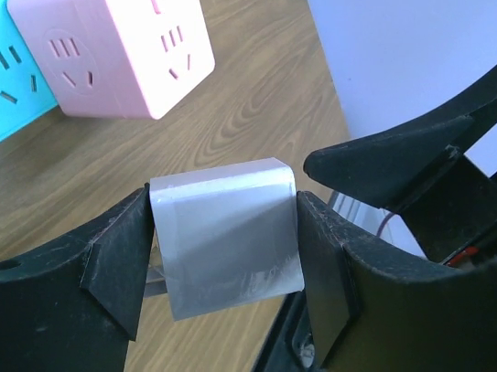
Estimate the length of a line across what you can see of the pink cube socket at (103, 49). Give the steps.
Actual size ~ 8.0 cm
Opposite edges: (39, 66), (205, 24)
Apparent size = sqrt((205 - 39)**2 + (66 - 24)**2) = 171 px
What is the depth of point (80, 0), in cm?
13.1
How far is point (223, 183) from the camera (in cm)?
13.4
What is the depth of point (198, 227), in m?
0.133
